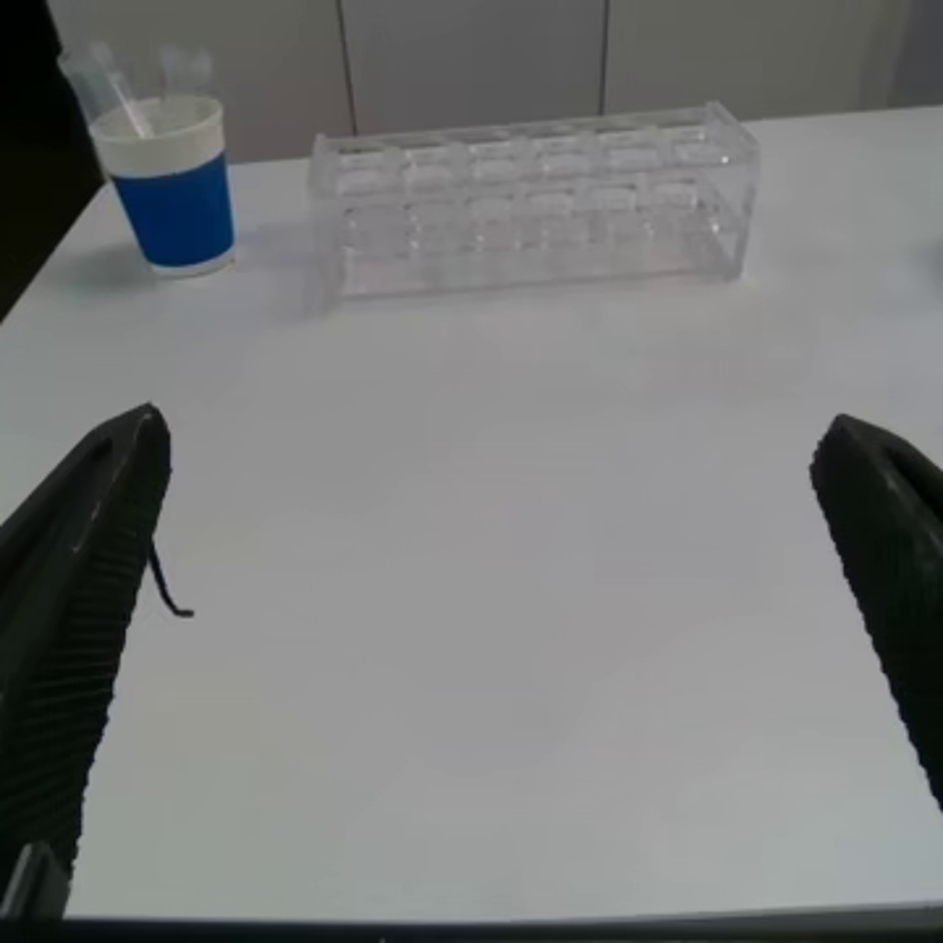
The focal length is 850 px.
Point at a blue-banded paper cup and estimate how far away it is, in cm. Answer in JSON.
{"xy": [168, 168], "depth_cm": 48.7}
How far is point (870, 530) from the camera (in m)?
0.104
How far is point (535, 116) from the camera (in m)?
1.367
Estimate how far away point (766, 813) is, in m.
0.249
